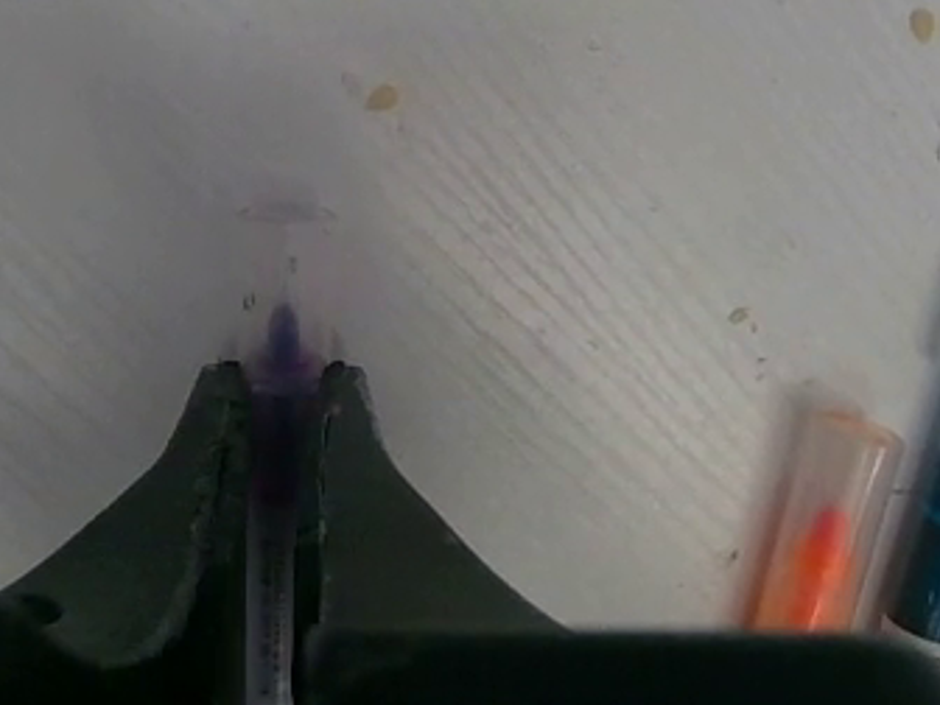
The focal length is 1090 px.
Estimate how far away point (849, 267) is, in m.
0.154
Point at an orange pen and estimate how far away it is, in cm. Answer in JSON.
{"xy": [840, 465], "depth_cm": 15.5}
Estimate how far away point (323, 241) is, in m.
0.151
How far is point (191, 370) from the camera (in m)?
0.152
